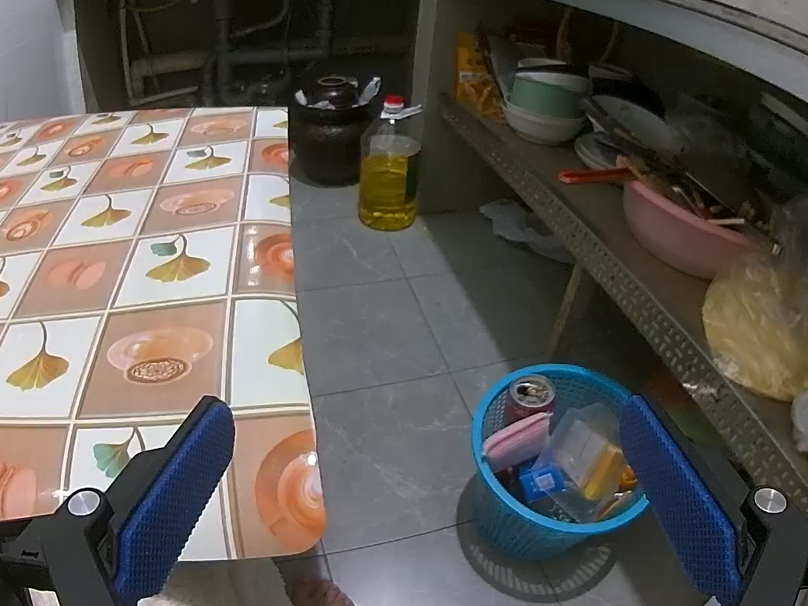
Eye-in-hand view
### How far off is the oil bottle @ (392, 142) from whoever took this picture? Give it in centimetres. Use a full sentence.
Relative to the camera, the oil bottle @ (392, 142) sits at a depth of 113.8 cm.

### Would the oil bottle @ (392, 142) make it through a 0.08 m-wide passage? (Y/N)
N

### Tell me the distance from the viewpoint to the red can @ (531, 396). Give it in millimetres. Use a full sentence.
The red can @ (531, 396) appears at a camera distance of 568 mm.

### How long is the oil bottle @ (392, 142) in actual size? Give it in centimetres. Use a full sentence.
The object referred to as the oil bottle @ (392, 142) is roughly 34.3 cm long.

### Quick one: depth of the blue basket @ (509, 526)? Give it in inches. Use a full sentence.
The blue basket @ (509, 526) is at a depth of 20.3 in.

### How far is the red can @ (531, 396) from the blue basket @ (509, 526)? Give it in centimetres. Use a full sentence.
distance from the red can @ (531, 396) to the blue basket @ (509, 526) is roughly 16.6 cm

